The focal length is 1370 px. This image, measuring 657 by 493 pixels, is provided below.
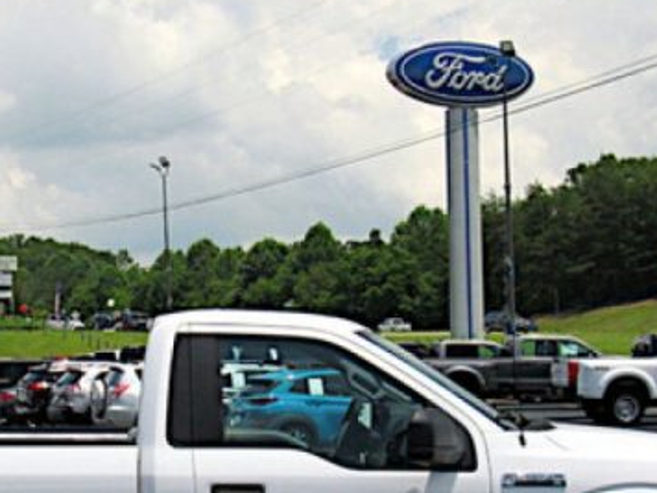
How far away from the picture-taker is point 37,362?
119ft

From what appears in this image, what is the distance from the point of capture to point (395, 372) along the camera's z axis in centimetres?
613

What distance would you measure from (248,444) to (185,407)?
318mm

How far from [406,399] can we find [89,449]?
1.44 metres

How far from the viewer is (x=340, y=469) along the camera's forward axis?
5.93m

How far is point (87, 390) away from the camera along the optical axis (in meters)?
27.7

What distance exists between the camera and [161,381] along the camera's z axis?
19.8ft

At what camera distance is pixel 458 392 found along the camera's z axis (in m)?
6.39

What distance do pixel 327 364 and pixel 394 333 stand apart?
73.8m

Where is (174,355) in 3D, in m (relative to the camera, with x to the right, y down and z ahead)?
(-0.68, 0.49, 6.09)

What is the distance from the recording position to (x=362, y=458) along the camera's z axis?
6052mm

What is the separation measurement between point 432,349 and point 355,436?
3490 centimetres

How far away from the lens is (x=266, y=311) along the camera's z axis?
653 cm

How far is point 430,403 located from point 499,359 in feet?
104

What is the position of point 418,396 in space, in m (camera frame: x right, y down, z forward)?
(0.39, 0.66, 6.13)

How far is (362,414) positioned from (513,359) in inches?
1166

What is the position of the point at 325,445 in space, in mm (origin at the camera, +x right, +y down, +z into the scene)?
(-11, 894, 6155)

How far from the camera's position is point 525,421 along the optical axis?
6.56 metres
